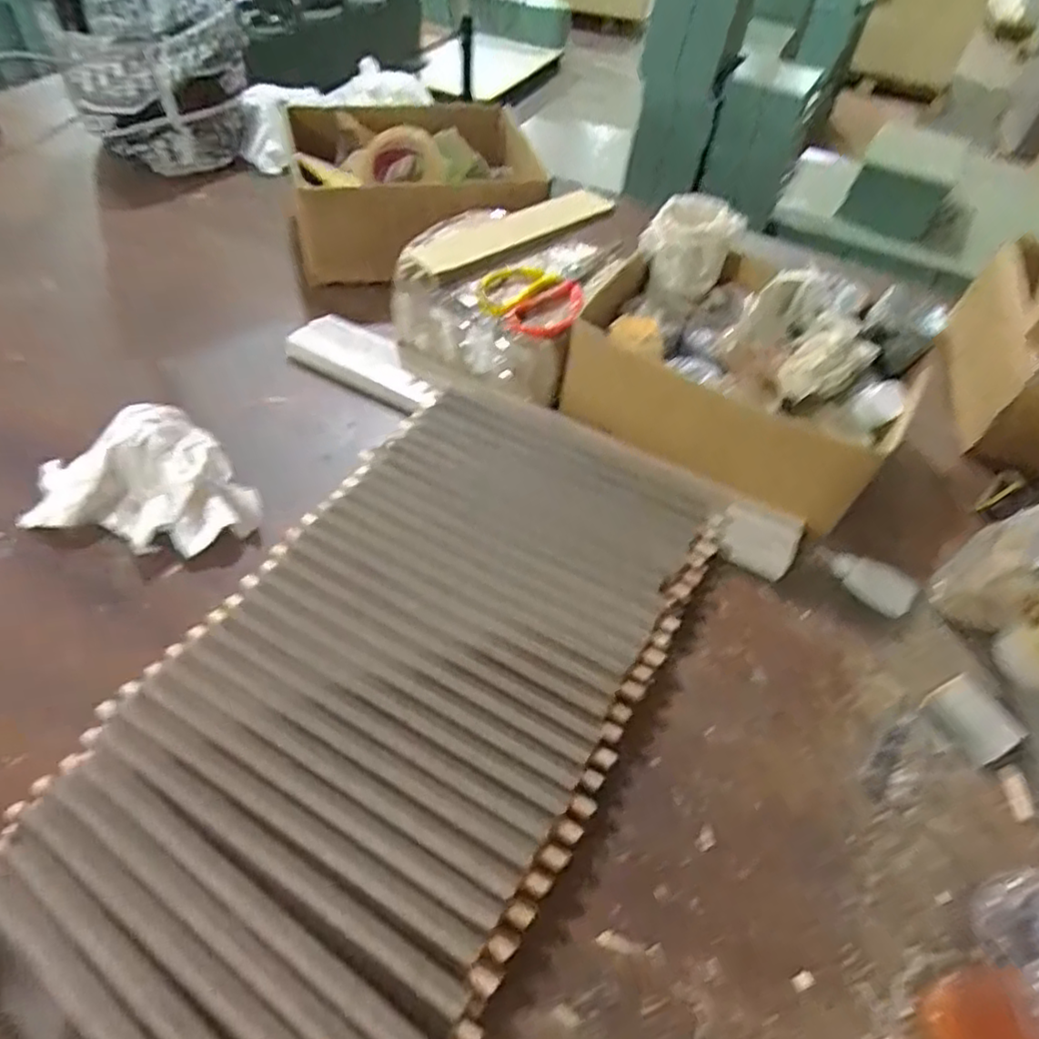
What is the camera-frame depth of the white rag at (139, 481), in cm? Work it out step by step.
Edge pixels: (39, 468), (262, 519)
Actual size across the line of sight ≈ 20.7 cm
Apparent size = √((262 − 39)² + (519 − 468)²) = 229 px
Focal length ≈ 670 px
Distance = focal length × actual size / apparent size = 670 × 20.7 / 229 = 60.6 cm
